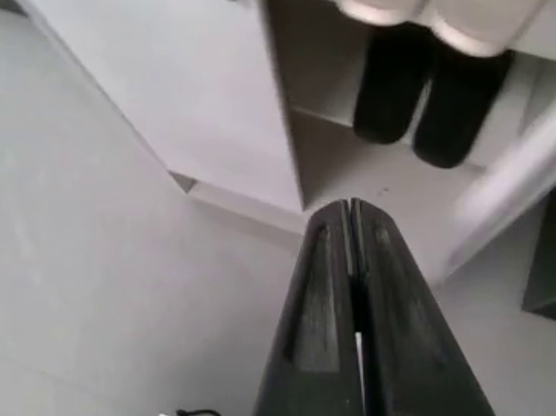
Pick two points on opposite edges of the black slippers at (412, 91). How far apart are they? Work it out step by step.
Physical size: about 18.8 cm
Endpoints: (364, 77), (486, 113)
Size in pixels = sqrt((486 - 364)^2 + (113 - 77)^2) = 127 px
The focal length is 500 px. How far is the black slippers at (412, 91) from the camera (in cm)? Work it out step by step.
Depth = focal length * physical size / size in pixels = 500 * 18.8 / 127 = 74.0 cm
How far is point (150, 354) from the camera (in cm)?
111.7
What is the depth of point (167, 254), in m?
1.15
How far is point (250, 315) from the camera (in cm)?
110.5
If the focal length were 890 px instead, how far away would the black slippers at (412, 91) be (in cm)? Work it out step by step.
Depth = focal length * physical size / size in pixels = 890 * 18.8 / 127 = 131.7 cm
